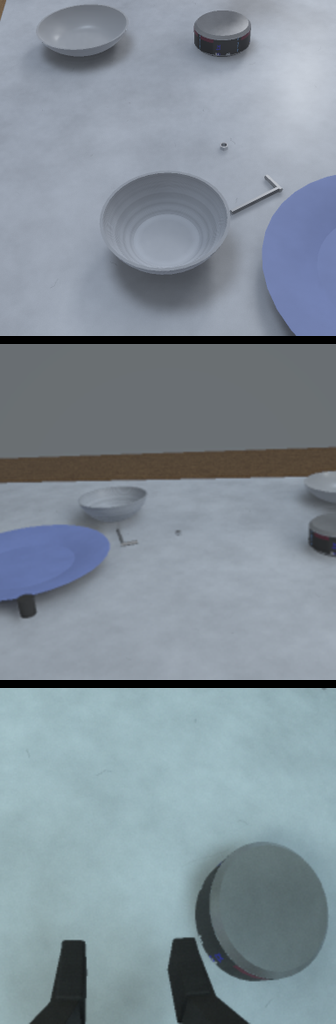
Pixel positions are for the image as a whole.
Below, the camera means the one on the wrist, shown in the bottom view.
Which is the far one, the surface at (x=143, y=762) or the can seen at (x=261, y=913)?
The surface at (x=143, y=762)
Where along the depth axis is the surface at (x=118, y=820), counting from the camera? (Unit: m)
0.237 meters
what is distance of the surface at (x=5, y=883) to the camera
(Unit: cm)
20.3 centimeters
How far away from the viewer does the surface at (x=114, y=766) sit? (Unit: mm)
253 millimeters
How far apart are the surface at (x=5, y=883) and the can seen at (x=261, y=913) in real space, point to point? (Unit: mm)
155 millimeters
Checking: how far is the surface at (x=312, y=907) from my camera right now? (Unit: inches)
8.3 inches
